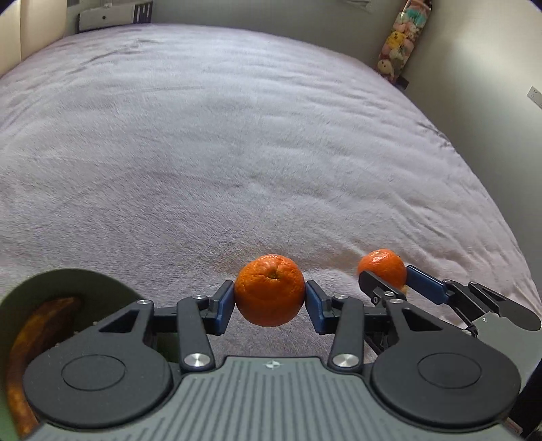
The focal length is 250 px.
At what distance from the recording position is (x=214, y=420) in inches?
1.57

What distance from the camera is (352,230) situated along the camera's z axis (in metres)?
0.34

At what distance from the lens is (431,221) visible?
0.41 m

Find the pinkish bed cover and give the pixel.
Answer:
(237, 153)

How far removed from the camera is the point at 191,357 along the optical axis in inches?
2.42

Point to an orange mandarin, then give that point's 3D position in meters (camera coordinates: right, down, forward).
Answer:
(270,290), at (-0.001, 0.034, 0.133)

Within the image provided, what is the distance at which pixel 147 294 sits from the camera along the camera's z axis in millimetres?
224

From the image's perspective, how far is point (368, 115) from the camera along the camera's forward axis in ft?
2.10

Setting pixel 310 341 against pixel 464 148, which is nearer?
pixel 310 341

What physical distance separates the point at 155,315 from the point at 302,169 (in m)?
0.34

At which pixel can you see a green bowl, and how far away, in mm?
(68,282), 150 mm

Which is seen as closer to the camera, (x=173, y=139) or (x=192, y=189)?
(x=192, y=189)

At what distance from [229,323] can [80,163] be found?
32.1 centimetres

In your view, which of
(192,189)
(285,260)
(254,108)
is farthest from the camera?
(254,108)

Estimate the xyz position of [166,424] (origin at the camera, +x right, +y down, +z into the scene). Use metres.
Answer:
(-0.022, 0.041, 0.037)

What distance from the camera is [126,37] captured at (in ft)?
2.47

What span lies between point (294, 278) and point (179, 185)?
23.8 centimetres

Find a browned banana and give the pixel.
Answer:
(37, 326)

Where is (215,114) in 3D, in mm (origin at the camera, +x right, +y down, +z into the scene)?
(-107, -216, 443)

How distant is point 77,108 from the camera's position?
0.38 meters

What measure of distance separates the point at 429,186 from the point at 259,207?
40.6cm
